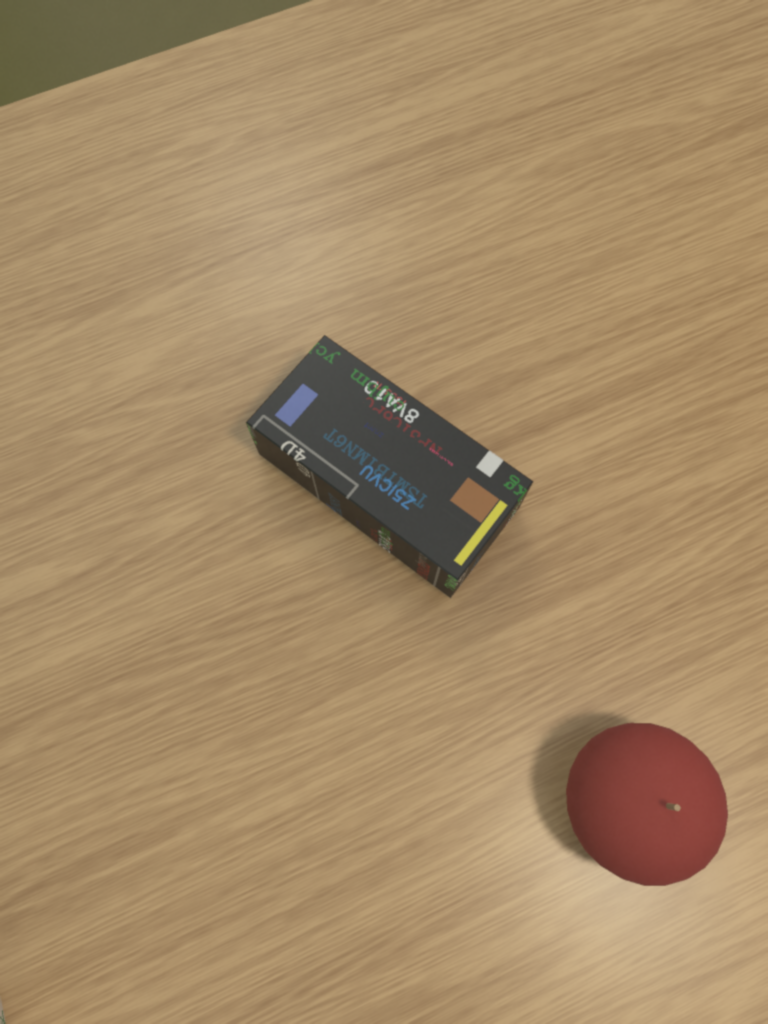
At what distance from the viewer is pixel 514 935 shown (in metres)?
0.374

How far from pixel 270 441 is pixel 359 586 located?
0.092 metres

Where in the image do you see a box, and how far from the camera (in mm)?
(388, 464), 396 mm

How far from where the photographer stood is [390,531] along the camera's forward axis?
38.7 centimetres

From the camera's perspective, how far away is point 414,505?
38.9 cm

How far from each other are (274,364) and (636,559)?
0.778 feet

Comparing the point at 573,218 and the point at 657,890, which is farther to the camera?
the point at 573,218

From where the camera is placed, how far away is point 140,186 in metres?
0.503

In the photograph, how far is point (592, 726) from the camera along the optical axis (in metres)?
0.403

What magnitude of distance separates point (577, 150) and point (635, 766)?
0.388 metres

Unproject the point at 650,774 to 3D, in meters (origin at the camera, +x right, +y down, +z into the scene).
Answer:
(0.115, 0.113, 0.335)

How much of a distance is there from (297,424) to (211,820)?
8.05 inches

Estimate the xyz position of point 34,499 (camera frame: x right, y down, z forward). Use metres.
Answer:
(-0.198, -0.007, 0.440)

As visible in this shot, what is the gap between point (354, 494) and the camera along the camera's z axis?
391 mm

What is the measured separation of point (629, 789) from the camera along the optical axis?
1.098ft

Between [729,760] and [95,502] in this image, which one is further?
[95,502]

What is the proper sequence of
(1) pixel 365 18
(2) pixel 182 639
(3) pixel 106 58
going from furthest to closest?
(3) pixel 106 58 → (1) pixel 365 18 → (2) pixel 182 639

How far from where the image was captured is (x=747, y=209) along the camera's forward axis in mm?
496
